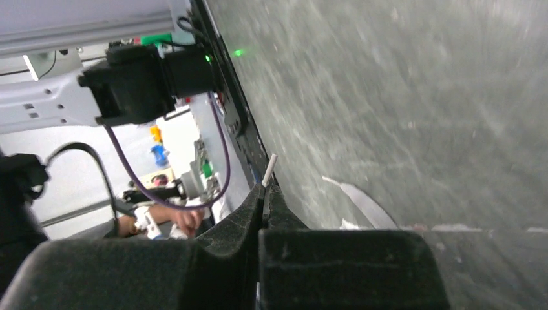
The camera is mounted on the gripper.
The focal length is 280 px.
(1) What depth does the camera see pixel (205,221) at, in mm? Number only.
Solution: 864
(2) What depth does the camera see pixel (492,63) at, in mm? Number only.
Solution: 88
(3) What depth does the camera see pixel (302,160) at, in mm? Number only.
Solution: 243
(4) What depth does the camera see pixel (426,187) at, in mm? Number only.
Solution: 128
(5) What depth does the camera see pixel (265,72) at, in mm? Number only.
Solution: 255
(6) What depth does the camera see pixel (394,77) at, in mm? Number only.
Solution: 125
(7) What's the camera's distance to pixel (527,43), in mm? Number only.
Solution: 79
(8) Now find how far pixel (426,187) is from pixel (527,43). (Unit: mm) Number only.
Solution: 68
